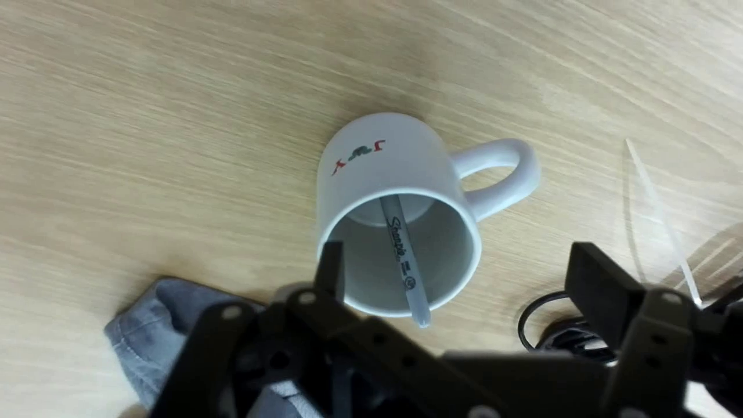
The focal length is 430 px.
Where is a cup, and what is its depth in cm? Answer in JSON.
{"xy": [401, 153], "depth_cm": 23.9}
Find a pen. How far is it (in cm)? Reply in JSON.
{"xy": [404, 264], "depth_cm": 25.2}
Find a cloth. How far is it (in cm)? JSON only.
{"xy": [168, 323], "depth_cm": 34.2}
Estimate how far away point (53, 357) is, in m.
0.391
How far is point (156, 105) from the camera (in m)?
0.284
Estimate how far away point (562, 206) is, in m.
0.345
